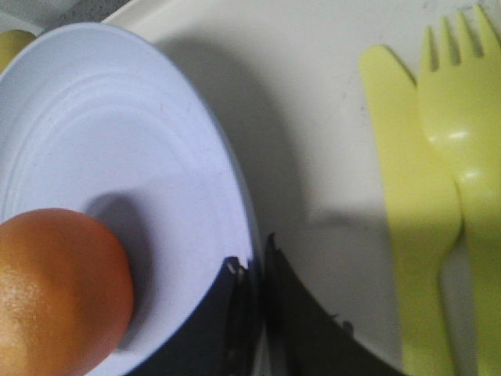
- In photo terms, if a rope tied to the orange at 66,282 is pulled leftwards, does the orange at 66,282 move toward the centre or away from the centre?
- away from the centre
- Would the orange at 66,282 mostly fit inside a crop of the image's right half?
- no
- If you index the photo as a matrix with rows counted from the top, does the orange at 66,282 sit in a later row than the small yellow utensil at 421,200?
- yes
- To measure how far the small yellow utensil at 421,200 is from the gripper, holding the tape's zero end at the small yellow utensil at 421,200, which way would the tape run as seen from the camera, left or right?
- left
